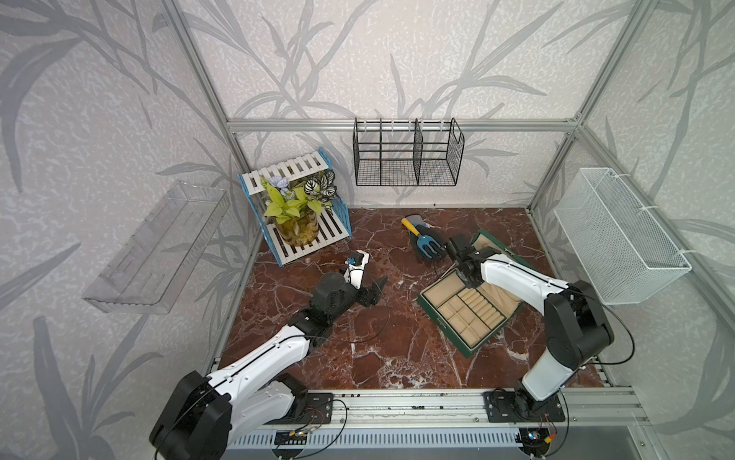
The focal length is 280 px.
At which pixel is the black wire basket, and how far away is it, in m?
(386, 153), 1.078 m
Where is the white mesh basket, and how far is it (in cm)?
(626, 257), 64.6 cm
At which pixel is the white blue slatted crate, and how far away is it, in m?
(334, 225), 1.143 m
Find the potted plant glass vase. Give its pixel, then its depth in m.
(295, 207), 0.881 m
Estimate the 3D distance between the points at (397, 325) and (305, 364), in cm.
29.5
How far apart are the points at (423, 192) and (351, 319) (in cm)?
61.6
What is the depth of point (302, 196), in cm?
91.5
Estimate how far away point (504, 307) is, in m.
0.873
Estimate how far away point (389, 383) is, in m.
0.792
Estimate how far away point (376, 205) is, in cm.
127.2
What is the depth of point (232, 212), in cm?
104.6
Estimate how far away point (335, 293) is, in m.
0.607
